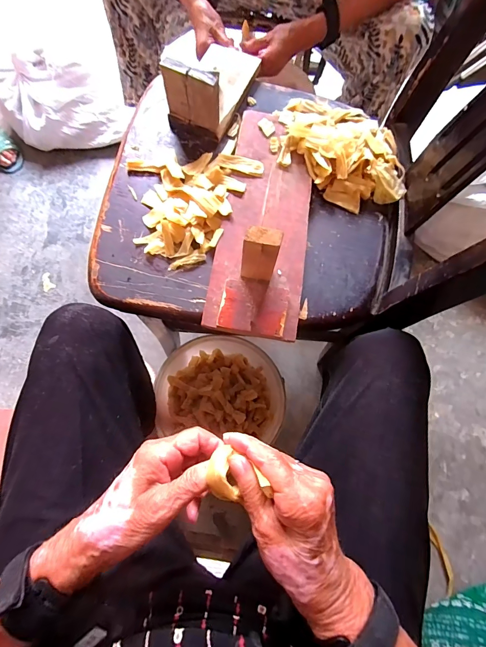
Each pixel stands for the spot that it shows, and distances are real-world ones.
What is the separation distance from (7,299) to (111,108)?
0.597m

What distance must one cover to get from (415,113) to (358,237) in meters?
0.210

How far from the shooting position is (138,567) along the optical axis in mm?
332

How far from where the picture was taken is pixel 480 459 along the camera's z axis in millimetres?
803

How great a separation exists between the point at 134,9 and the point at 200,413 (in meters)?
0.806

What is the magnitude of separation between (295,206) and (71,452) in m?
0.405

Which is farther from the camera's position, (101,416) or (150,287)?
(150,287)

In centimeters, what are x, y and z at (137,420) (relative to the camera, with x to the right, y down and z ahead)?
(-12.5, 11.6, 40.6)

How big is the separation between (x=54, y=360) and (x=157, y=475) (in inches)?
7.44

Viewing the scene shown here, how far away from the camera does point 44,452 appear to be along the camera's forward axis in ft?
1.089

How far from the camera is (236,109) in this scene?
1.733 feet

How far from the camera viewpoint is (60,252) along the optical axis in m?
0.918

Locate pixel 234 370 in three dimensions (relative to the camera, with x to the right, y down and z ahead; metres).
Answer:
(-0.018, 0.096, 0.699)

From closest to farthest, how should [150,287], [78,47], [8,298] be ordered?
1. [150,287]
2. [8,298]
3. [78,47]

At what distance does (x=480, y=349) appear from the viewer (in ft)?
2.847

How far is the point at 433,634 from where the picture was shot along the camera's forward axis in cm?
60.2

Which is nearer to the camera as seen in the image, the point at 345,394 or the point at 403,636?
the point at 403,636

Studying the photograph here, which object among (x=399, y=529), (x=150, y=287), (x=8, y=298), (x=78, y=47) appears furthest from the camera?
(x=78, y=47)

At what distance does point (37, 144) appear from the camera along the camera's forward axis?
0.966 metres

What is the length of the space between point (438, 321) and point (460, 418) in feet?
0.805

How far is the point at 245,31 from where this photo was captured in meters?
0.618

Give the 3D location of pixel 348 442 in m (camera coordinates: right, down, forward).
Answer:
(0.111, 0.126, 0.361)

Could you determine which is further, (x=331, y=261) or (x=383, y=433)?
(x=331, y=261)
